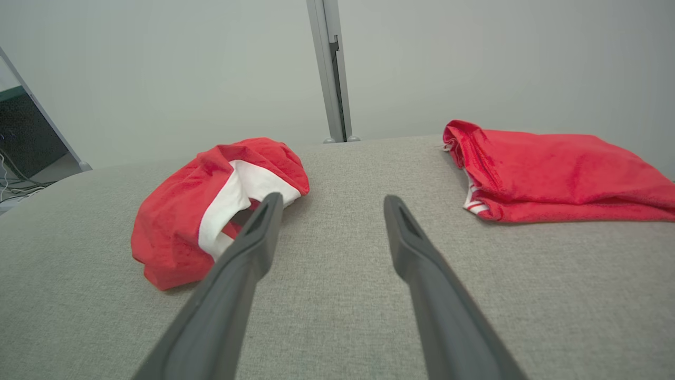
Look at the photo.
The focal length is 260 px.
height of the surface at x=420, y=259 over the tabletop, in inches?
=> 5.0
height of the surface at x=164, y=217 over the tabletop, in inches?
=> 2.5
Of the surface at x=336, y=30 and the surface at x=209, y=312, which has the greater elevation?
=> surface at x=209, y=312
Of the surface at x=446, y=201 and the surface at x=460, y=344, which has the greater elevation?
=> surface at x=460, y=344
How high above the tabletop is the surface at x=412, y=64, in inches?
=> 1.0
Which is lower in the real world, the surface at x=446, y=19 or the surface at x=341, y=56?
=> surface at x=341, y=56
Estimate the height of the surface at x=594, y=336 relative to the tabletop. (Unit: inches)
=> 0.0
